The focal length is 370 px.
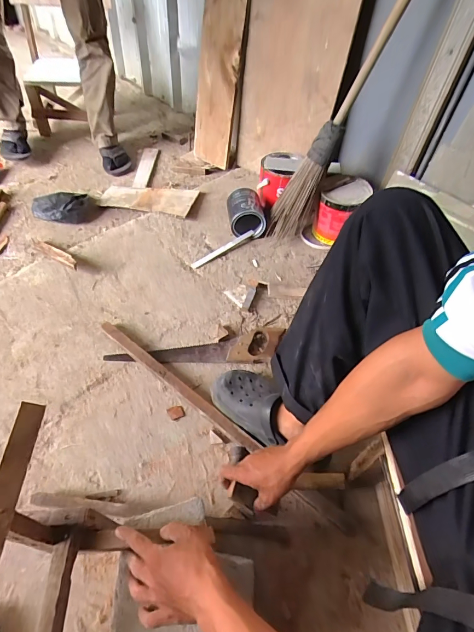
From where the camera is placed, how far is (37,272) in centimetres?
102.6

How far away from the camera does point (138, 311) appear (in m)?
0.958

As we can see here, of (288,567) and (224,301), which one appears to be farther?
(224,301)

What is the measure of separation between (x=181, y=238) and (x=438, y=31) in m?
0.875

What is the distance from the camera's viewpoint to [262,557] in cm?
62.9

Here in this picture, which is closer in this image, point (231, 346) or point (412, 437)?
point (412, 437)

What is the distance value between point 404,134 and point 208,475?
1049 mm

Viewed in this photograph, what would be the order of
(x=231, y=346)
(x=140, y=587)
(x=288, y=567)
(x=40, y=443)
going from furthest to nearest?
(x=231, y=346) → (x=40, y=443) → (x=288, y=567) → (x=140, y=587)

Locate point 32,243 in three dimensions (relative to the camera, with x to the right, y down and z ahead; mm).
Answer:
(-632, -222, 1136)

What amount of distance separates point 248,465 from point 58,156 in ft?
4.781

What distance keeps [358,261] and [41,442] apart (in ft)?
2.294

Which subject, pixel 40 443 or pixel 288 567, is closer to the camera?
pixel 288 567

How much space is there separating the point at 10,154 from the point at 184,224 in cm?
77.7

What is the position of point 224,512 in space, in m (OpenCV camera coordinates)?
(-0.022, 0.356, 0.666)

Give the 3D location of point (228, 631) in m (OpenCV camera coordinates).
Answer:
(-0.008, 0.289, 0.336)

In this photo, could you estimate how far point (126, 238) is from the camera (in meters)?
1.126

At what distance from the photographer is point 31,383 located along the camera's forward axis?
0.822 meters

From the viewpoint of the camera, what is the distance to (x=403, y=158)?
3.478 ft

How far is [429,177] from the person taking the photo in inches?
40.30

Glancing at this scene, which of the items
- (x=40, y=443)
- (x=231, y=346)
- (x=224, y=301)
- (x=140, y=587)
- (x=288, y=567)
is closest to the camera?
(x=140, y=587)

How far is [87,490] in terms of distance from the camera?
2.253ft

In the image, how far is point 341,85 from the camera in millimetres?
1083

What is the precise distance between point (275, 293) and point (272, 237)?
0.228 meters
